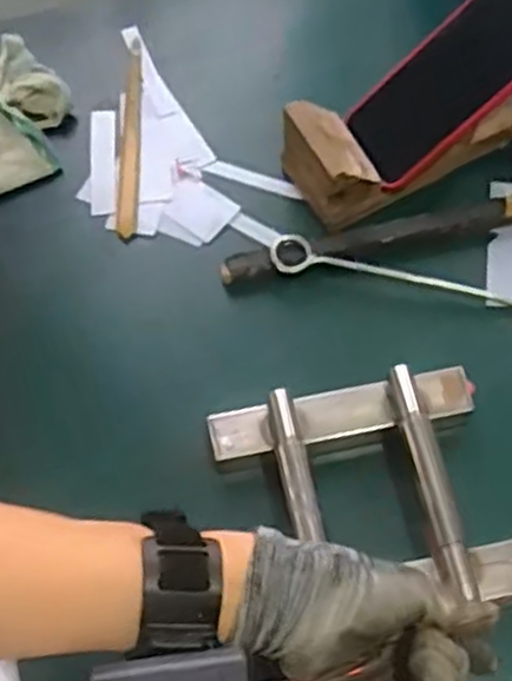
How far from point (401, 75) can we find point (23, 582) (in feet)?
1.73

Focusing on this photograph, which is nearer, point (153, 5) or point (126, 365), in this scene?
point (126, 365)

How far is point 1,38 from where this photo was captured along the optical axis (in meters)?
0.79

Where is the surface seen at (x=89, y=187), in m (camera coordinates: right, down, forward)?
(-0.142, -0.124, 0.742)

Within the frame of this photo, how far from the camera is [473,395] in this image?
0.64 meters

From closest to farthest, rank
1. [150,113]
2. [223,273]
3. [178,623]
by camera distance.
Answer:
[178,623] → [223,273] → [150,113]

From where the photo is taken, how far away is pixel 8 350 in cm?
70.8

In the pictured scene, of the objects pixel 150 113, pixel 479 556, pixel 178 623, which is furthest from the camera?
pixel 150 113

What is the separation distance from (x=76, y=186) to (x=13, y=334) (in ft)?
0.45

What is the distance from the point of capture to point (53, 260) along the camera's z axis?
2.368 feet

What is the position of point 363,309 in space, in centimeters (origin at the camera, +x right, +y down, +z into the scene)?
(8.5, -2.1, 68.7)

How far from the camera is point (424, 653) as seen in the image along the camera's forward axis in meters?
0.38

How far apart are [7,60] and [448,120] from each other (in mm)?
380

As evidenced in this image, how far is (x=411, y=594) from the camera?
15.12 inches

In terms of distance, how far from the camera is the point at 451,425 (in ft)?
2.08

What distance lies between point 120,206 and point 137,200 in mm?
15

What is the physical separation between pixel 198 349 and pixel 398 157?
219 mm

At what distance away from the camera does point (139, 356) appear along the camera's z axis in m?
0.71

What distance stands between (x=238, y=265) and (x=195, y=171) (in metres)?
0.11

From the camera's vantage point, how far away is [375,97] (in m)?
0.73

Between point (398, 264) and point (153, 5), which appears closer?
point (398, 264)

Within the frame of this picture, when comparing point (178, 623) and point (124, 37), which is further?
point (124, 37)

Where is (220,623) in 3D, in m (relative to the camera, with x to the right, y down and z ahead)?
(-0.016, 0.126, 0.356)
